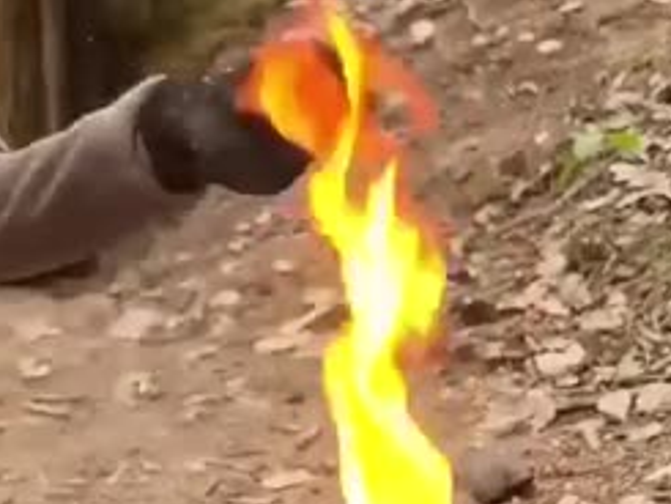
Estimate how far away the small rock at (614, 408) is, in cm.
259.0
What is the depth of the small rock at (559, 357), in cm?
272.5
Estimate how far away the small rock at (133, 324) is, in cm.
322.9
